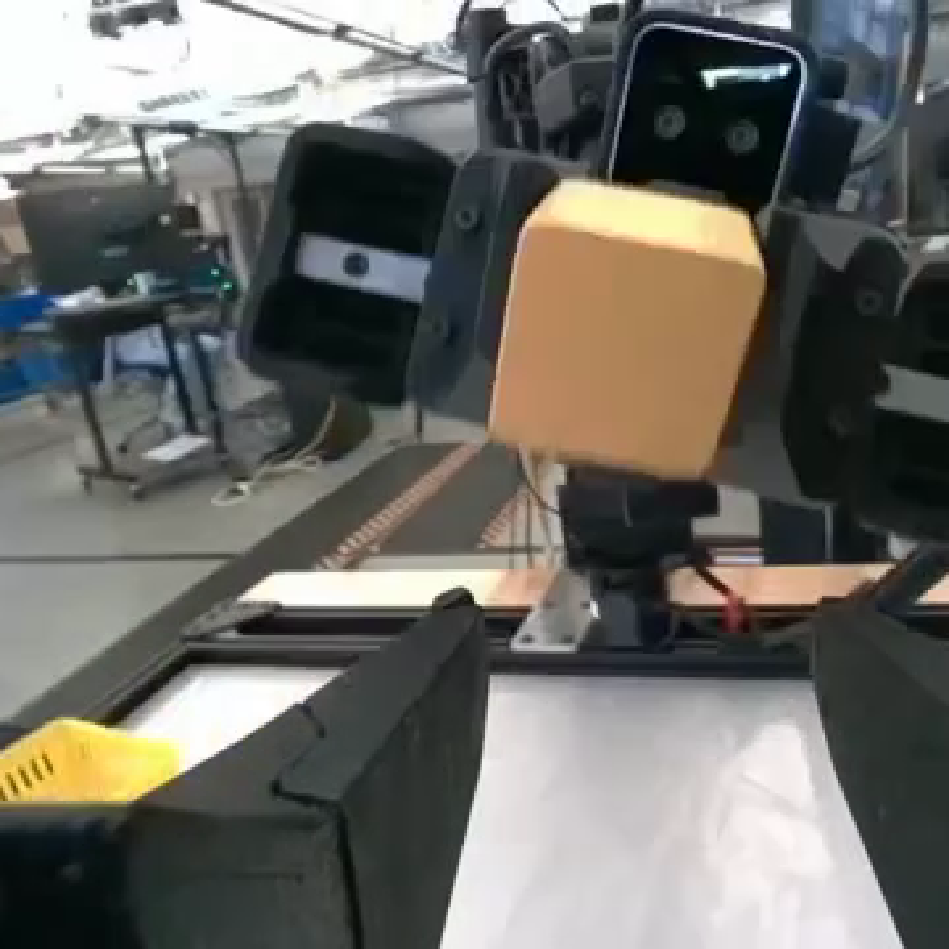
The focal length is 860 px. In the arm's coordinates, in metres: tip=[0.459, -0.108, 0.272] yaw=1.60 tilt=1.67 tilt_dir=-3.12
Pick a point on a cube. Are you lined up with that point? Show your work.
Cube: pixel (623, 317)
Where the gripper would land if it went straight down: (655, 630)
Gap right in the picture ≈ -0.003 m
Gap up in the picture ≈ 0.005 m
Picture right, in the arm's axes = (cos(yaw), sin(yaw)) = (cos(1.60), sin(1.60)) = (-0.029, 1.000)
Picture up, in the arm's axes = (-sin(yaw), cos(yaw)) = (-1.000, -0.029)
Move = gap right × picture right + gap up × picture up = -0.003 × (-0.029, 1.000) + 0.005 × (-1.000, -0.029) = (-0.005, -0.003) m
Target = tip + move = (0.459, -0.108) + (-0.005, -0.003) = (0.454, -0.111) m
Length of the move = √((-0.005)² + (-0.003)²) = 0.006 m
Lined up (within 0.02 m)? 0.006 < 0.02, so yes
